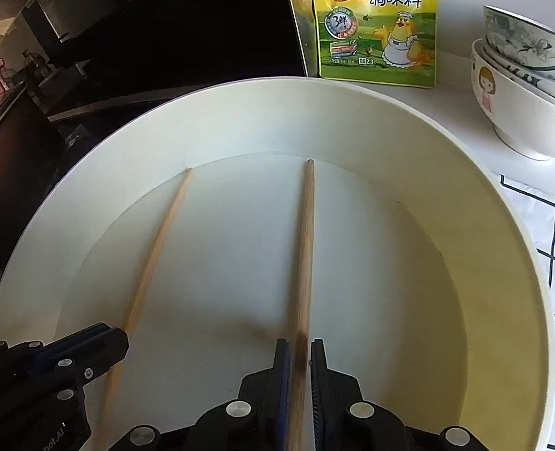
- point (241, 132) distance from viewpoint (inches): 7.9
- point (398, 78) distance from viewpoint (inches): 11.0
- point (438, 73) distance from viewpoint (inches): 10.5
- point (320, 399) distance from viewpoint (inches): 3.0
